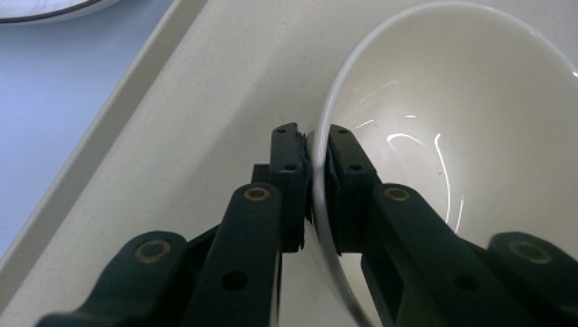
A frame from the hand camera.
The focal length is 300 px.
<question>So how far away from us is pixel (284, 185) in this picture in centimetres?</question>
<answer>approximately 8.1 centimetres</answer>
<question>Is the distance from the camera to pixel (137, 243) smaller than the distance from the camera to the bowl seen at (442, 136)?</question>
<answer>yep</answer>
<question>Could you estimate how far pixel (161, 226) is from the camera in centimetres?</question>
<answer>approximately 14.5 centimetres</answer>
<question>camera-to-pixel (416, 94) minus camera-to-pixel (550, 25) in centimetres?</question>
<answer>approximately -3.9 centimetres</answer>
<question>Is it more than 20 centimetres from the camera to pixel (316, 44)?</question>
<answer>nope</answer>
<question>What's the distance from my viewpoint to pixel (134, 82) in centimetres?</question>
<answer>approximately 13.6 centimetres</answer>
